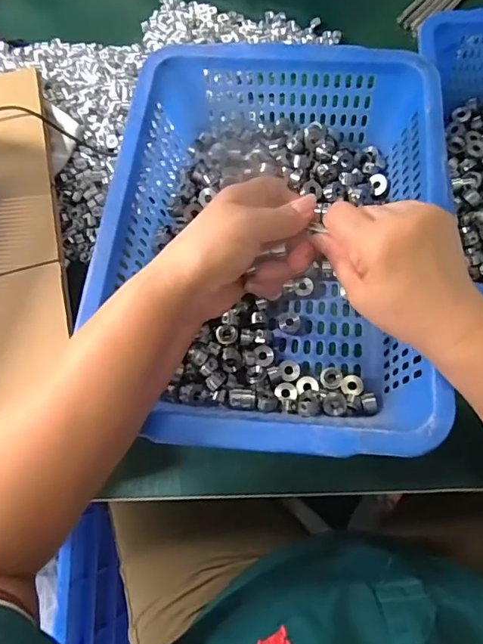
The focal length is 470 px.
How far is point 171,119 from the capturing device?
1.588 ft

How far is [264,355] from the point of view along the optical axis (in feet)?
1.433

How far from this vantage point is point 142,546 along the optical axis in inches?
22.73

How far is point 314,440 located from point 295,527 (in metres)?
0.347

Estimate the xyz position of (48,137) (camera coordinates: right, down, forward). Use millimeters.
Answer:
(-204, -197, 507)

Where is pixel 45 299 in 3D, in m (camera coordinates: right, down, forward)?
(-0.167, -0.020, 0.416)

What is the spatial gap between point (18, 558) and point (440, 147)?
410 millimetres

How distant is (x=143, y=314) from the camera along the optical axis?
0.288 meters

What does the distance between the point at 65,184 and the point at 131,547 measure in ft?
1.376

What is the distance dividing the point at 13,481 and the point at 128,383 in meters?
0.078

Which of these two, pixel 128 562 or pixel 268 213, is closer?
pixel 268 213

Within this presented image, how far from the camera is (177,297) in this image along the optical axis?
0.296 metres

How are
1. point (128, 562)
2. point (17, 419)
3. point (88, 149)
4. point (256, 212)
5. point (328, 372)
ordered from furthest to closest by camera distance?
1. point (128, 562)
2. point (88, 149)
3. point (328, 372)
4. point (256, 212)
5. point (17, 419)

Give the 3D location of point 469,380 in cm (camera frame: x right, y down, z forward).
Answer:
(14.9, 3.8, 30.0)

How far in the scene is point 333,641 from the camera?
0.222 metres

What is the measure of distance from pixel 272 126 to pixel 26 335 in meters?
0.308

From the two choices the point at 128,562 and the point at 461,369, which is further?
the point at 128,562

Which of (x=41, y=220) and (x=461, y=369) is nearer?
(x=461, y=369)

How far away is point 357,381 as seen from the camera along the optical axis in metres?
0.415

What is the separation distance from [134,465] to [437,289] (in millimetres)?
293

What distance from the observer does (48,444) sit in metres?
0.276

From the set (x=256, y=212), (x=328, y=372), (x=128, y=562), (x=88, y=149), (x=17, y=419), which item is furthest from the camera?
(x=128, y=562)

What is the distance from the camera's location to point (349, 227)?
11.62 inches
